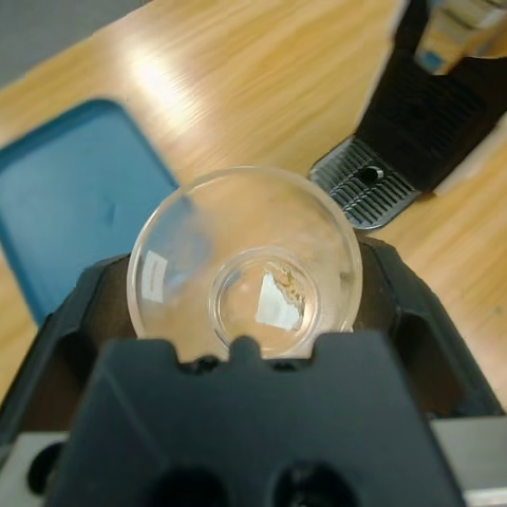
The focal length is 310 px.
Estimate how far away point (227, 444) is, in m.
0.04
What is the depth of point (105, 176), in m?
0.32
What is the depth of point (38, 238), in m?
0.30
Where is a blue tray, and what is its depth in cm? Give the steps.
Position in the image: (70, 192)
Edges: (2, 247), (151, 148)
Span in pixels = √((151 − 2)² + (247 − 148)²) = 179 px
Real span ≈ 17.3 cm
Depth = focal length × real span / span in pixels = 310 × 17.3 / 179 = 30.0 cm
